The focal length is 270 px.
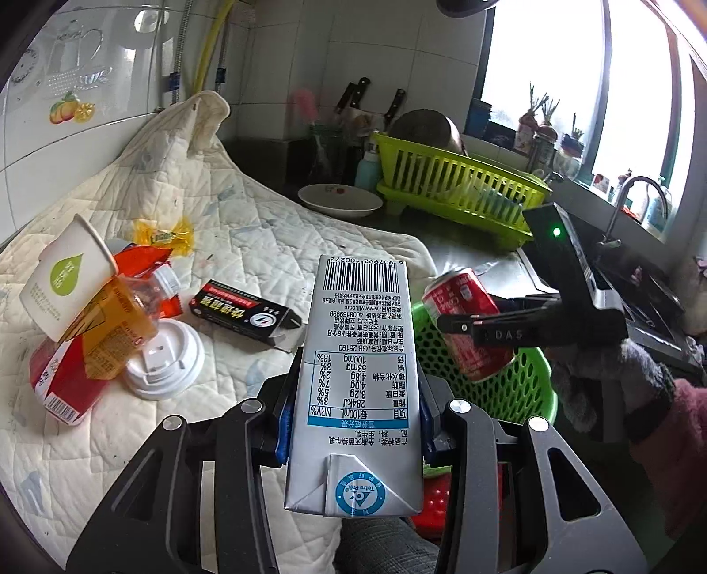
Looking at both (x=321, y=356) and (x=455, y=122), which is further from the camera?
(x=455, y=122)

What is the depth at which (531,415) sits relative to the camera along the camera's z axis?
30.2cm

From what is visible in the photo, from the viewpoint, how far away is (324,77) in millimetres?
701

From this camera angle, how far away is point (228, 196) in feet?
1.524

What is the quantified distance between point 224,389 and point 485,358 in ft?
0.779

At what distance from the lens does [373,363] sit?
91mm

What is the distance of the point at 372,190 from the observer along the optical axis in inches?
26.25

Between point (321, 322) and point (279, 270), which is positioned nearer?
point (321, 322)

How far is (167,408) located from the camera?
0.563ft

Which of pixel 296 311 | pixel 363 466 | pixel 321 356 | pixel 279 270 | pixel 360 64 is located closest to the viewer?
pixel 363 466

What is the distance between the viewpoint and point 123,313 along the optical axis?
0.153 m

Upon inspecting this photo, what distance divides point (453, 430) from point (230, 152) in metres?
0.819

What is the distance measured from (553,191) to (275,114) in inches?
35.89

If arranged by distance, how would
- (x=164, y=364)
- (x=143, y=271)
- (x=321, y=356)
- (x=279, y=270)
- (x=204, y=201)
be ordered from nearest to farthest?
(x=321, y=356), (x=164, y=364), (x=143, y=271), (x=279, y=270), (x=204, y=201)

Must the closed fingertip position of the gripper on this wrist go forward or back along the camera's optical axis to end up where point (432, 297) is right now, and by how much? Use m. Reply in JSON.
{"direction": "forward", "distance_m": 0.140}

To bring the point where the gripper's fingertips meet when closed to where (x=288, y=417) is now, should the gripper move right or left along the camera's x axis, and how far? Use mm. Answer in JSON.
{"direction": "left", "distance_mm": 21}

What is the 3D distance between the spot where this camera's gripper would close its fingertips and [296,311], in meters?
0.180

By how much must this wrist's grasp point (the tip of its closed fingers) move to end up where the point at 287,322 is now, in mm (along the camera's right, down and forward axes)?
(-67, 3, 134)

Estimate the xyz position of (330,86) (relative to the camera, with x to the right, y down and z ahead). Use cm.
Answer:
(-8.2, -65.2, 71.7)

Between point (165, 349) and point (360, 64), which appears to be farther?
point (360, 64)

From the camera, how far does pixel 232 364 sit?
0.742ft

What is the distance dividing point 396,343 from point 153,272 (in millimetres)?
223

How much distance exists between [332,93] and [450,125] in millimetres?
466

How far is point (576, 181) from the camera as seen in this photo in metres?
0.680

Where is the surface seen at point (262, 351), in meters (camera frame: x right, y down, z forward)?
(-0.089, 0.063, 0.246)

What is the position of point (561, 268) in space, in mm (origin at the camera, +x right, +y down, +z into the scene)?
(146, -12, 153)

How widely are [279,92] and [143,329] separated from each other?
67.8 cm
